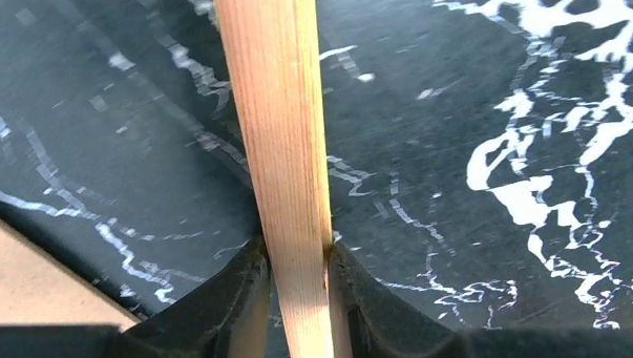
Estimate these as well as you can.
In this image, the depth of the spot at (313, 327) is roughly 15.7 cm.
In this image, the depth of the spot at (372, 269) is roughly 16.6 cm.
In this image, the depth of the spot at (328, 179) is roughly 13.5 cm.
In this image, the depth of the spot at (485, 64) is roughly 12.0 cm.
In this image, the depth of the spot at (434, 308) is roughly 19.0 cm.
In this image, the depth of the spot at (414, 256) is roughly 16.6 cm.
